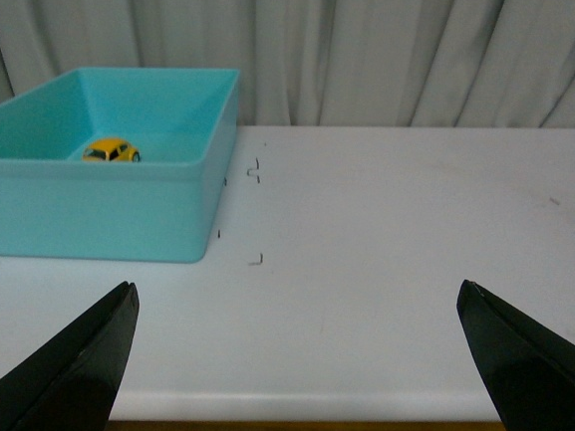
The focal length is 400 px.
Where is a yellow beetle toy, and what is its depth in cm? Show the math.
Pixel: (111, 149)
Endpoints: (85, 149), (138, 149)
Apparent span = 138 - 85 = 53 px
Actual span ≈ 6.7 cm
Distance = focal length × actual span / apparent span = 400 × 6.7 / 53 = 50.6 cm
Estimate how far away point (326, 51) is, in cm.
57.9
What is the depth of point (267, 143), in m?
0.613
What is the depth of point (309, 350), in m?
0.298
